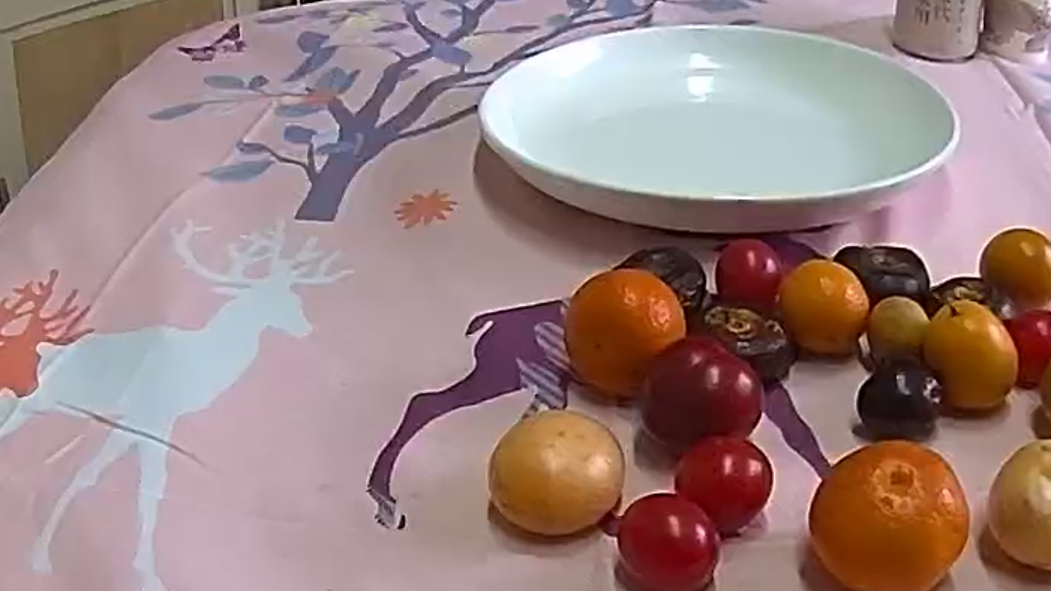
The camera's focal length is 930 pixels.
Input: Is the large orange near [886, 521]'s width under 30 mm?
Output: No
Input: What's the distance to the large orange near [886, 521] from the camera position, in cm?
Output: 25.8 cm
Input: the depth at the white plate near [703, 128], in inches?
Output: 20.1 in
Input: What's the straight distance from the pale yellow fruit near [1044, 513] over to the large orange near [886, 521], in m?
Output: 0.053 m
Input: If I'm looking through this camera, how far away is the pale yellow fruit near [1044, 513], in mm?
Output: 264 mm
